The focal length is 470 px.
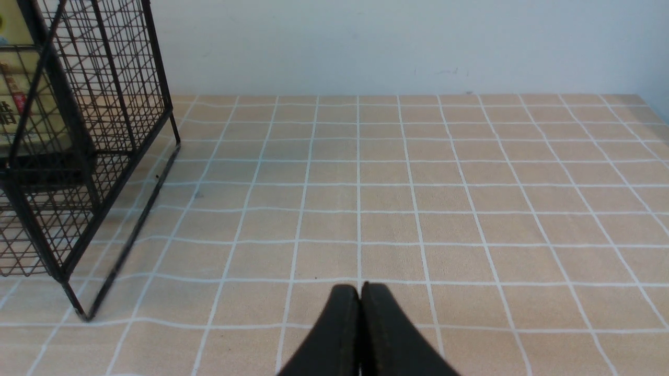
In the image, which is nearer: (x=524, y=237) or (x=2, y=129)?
(x=2, y=129)

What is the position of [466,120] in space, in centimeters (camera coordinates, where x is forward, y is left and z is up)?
(55.5, -14.3, 8.9)

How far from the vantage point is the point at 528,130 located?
20.85 inches

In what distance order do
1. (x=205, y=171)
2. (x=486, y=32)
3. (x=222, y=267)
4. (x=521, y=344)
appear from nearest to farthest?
(x=521, y=344)
(x=222, y=267)
(x=205, y=171)
(x=486, y=32)

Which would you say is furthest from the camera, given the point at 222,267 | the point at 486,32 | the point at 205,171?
the point at 486,32

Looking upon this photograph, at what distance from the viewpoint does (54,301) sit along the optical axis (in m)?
0.349

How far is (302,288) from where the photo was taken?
0.352m

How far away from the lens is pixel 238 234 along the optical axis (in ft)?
1.324

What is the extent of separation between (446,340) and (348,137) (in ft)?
0.915

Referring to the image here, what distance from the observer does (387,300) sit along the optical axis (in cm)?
10.4

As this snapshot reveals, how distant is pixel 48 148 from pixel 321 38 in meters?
0.330

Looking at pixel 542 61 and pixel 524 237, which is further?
pixel 542 61

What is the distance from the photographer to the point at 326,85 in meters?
0.609

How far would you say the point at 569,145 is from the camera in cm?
50.2

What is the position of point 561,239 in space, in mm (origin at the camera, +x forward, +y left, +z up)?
(386, -176, -35)

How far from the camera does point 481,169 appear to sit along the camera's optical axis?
1.542 feet

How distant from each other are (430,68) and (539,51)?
12.9cm

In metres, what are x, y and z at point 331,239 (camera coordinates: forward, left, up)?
(0.395, 0.011, -0.036)

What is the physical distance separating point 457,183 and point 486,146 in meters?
0.079

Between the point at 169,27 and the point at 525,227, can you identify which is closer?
the point at 525,227

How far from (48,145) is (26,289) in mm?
111

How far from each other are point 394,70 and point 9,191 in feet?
1.455

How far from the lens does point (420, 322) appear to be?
0.324 meters
